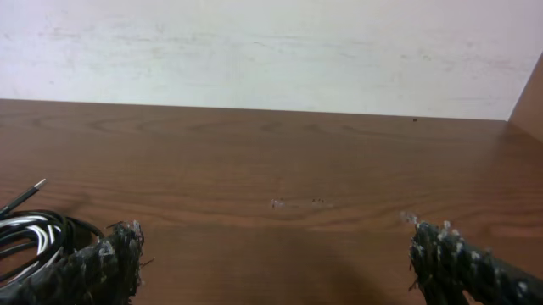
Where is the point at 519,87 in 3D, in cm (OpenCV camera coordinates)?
(54.1, -13.7, 58.8)

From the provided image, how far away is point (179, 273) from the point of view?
0.881 ft

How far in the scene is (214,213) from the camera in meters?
0.341

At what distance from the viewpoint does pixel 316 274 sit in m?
0.275

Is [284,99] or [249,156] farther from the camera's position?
[284,99]

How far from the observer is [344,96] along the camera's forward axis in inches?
23.64

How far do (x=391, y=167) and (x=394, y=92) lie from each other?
0.227 m

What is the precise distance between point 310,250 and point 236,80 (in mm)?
401

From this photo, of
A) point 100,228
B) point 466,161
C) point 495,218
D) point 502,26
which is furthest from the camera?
point 502,26

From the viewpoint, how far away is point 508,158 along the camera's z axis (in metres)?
0.490

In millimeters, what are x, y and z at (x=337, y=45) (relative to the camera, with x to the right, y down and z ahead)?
(136, -211, 546)

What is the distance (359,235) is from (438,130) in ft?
1.262

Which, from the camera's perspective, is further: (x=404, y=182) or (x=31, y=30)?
(x=31, y=30)

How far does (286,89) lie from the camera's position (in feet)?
1.948

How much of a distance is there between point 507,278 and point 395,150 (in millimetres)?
466

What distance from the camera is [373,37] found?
0.539 meters

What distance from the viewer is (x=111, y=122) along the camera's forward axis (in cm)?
53.5
